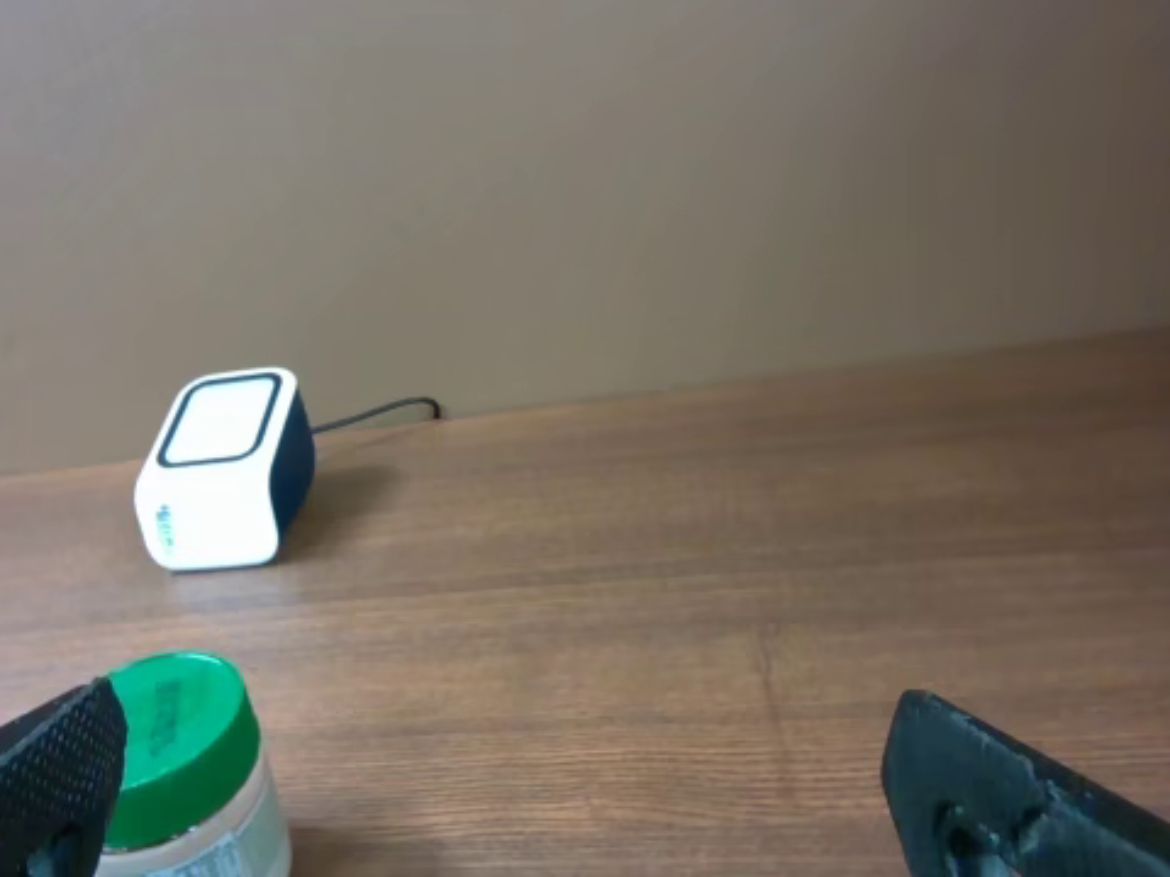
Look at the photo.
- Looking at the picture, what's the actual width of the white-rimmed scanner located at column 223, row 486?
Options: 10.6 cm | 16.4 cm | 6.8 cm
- 10.6 cm
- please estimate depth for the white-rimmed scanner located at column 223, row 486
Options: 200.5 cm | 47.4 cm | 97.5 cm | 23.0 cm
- 47.4 cm
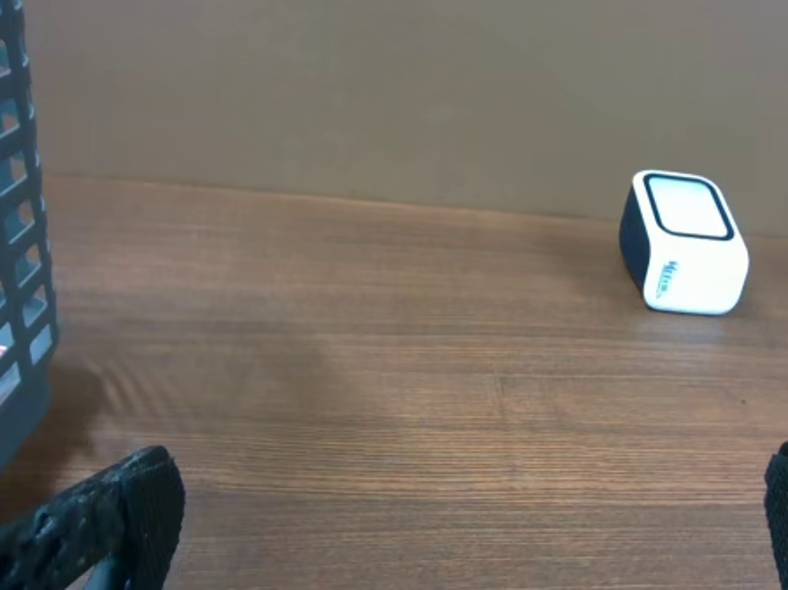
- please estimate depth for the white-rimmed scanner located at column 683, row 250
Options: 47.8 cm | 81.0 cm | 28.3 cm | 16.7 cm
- 47.8 cm
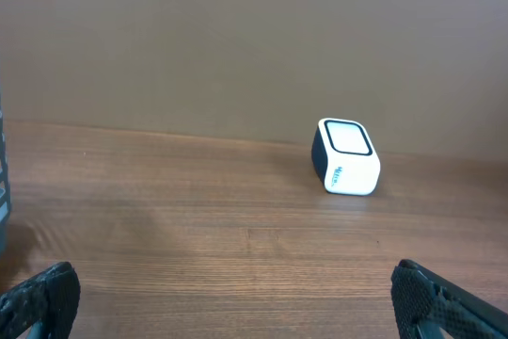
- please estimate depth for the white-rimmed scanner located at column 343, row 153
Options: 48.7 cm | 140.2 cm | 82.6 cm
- 48.7 cm
